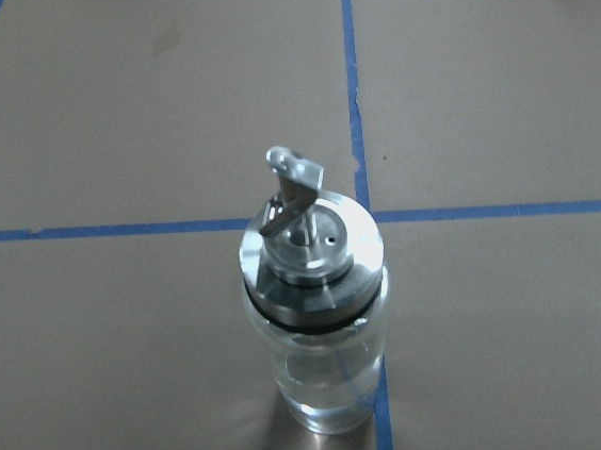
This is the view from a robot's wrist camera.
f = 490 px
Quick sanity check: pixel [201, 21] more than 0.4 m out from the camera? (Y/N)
Y

